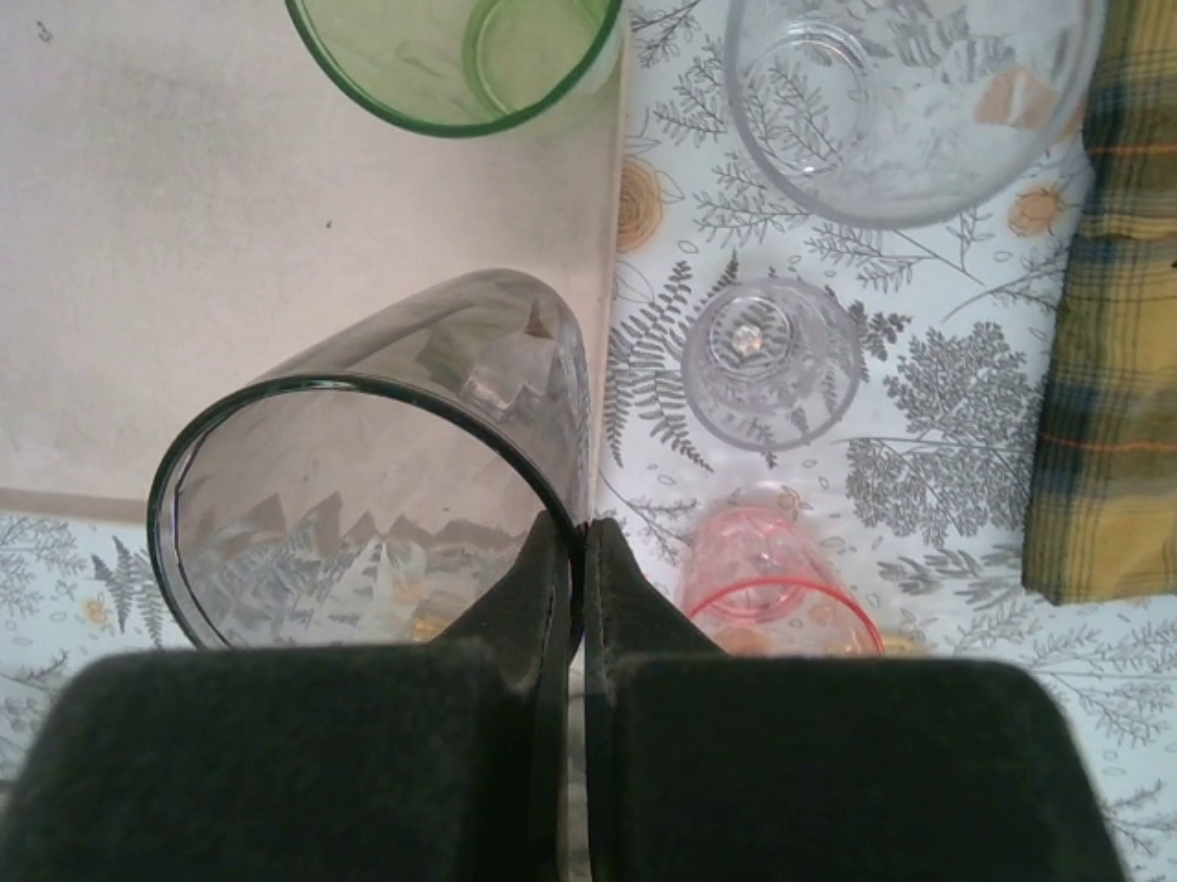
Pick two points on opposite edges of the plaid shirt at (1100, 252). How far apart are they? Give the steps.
Physical span ≈ 22.5 cm
Edge pixels: (1100, 56), (1100, 599)
Apparent span = 599 - 56 = 543 px
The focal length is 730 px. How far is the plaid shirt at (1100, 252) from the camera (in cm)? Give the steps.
Depth = focal length · physical span / apparent span = 730 · 22.5 / 543 = 30.2 cm
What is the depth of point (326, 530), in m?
0.172
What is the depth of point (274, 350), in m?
0.344
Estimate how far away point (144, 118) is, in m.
0.315
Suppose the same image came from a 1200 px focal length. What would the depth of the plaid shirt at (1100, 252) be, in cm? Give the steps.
Depth = focal length · physical span / apparent span = 1200 · 22.5 / 543 = 49.7 cm
